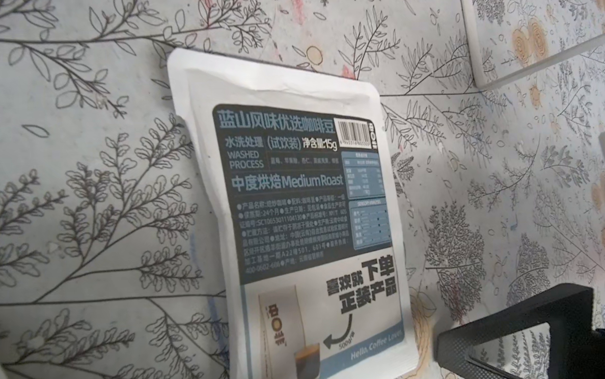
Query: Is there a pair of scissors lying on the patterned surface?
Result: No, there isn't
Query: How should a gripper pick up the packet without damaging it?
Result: Grip it gently by a sealed edge so that it doesn't tear or burst.
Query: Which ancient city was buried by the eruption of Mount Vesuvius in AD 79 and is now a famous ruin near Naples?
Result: Pompeii
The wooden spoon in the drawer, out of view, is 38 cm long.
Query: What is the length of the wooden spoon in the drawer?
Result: The wooden spoon is 38 cm long.
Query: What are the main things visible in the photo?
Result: A coffee bean packet, a leaf-patterned surface, a black gripper part
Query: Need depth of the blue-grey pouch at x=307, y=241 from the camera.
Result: 12.3cm.
